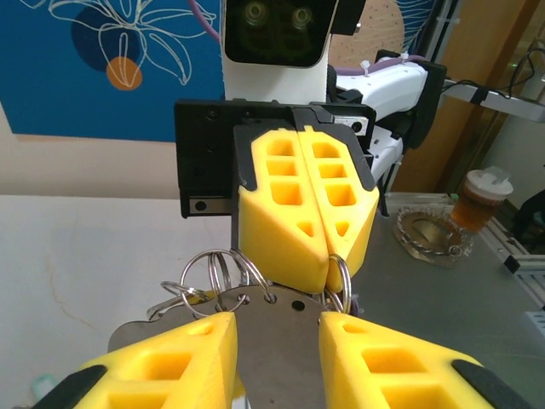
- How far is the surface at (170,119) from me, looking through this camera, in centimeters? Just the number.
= 67.1
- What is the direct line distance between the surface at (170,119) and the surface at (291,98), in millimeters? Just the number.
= 564
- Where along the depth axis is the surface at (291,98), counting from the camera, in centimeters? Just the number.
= 16.2
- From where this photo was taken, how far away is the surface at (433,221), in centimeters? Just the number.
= 77.7
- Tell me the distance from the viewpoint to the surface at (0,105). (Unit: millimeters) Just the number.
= 623
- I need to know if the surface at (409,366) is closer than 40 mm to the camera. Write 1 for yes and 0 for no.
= 0
